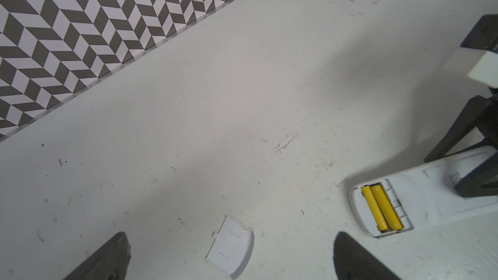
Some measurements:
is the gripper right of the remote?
nope
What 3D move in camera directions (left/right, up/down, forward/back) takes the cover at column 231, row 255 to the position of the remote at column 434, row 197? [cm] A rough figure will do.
right by 22 cm, up by 6 cm, back by 1 cm
